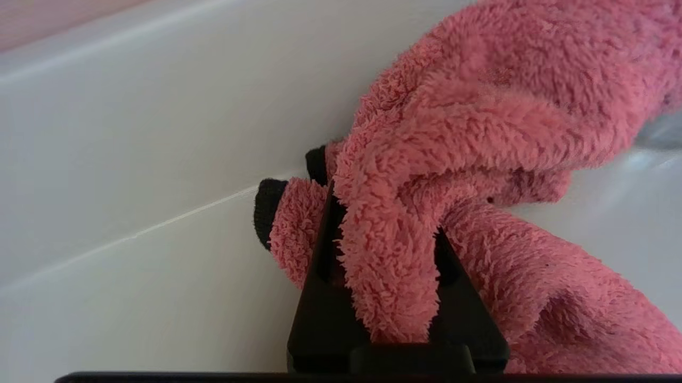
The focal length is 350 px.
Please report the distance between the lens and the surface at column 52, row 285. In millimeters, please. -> About 170 mm.
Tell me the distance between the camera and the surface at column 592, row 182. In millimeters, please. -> 143 mm or so.
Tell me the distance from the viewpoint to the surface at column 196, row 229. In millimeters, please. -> I'd say 168 mm.
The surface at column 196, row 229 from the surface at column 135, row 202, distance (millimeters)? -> Close to 36 mm.
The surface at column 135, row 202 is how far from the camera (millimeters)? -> Maybe 172 mm.
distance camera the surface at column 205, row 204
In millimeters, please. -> Around 174 mm.
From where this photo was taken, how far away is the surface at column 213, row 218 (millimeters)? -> Maybe 170 mm.
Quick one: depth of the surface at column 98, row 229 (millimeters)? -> Roughly 172 mm from the viewpoint.
